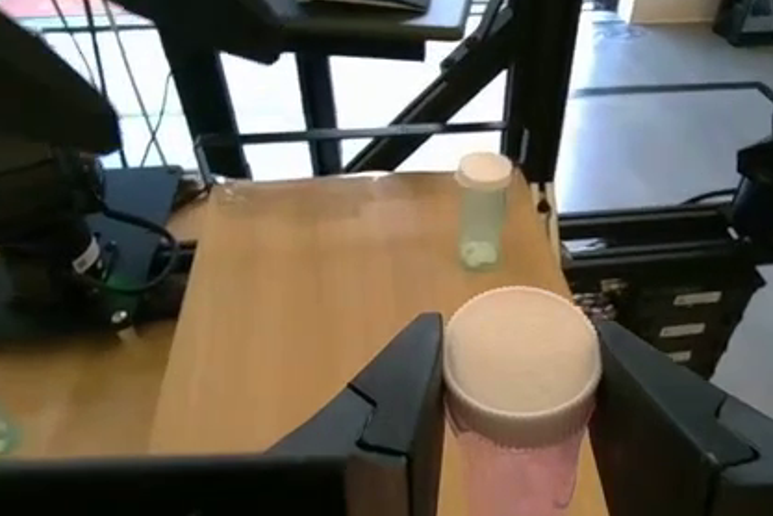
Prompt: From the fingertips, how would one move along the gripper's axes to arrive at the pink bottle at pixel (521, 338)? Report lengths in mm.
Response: left: 1mm, up: 5mm, back: 5mm

